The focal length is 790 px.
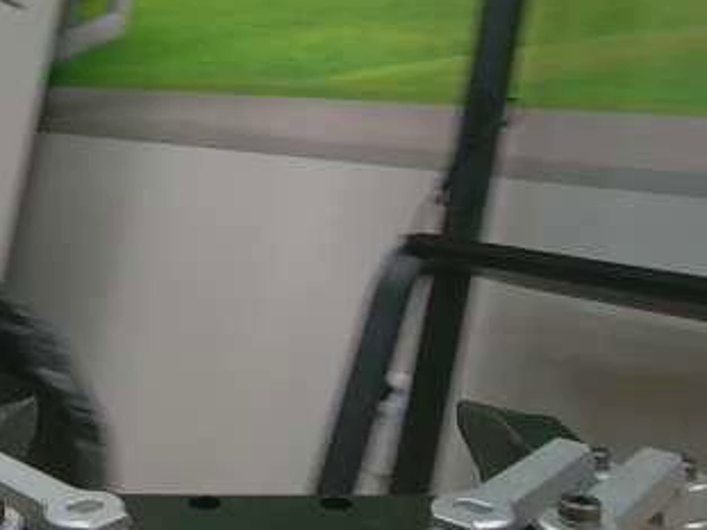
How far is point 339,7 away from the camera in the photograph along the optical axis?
1024 millimetres

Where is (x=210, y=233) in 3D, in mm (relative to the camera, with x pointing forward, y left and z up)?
(1083, 201, 46)

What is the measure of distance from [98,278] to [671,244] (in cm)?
77.7

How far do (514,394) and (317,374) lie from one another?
0.235 m

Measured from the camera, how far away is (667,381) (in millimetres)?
802

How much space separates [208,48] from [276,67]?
13.3 centimetres

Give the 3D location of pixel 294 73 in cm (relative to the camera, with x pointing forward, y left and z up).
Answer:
(104.6, 8.1, 25.9)

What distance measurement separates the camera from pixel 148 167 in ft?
3.789

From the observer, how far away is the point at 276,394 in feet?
3.278

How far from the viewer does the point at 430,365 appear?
0.811 metres

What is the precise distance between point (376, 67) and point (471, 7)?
0.133 metres

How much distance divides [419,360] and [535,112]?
0.985ft

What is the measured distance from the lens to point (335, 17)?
1023 mm

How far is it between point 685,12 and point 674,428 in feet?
1.317

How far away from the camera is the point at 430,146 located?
36.97 inches

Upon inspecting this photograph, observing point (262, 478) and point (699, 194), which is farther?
point (262, 478)

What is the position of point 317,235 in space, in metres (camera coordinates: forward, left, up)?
(0.999, 0.049, 0.040)

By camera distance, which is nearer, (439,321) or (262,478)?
(439,321)

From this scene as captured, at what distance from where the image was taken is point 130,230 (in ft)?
3.795

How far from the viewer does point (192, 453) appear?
1049 millimetres
